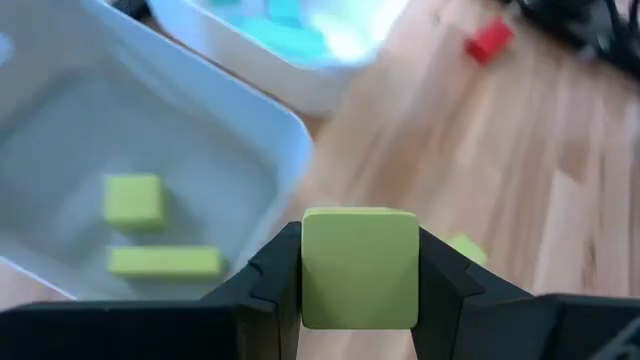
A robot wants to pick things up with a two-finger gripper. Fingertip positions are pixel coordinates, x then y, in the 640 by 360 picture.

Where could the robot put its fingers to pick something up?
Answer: [[157, 302], [192, 235]]

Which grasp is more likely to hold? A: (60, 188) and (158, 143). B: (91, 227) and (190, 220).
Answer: B

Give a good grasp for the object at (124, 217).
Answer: [[97, 211], [186, 205]]

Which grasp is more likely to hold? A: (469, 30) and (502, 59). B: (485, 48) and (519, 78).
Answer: A

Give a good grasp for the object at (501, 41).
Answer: [[472, 29], [505, 57]]

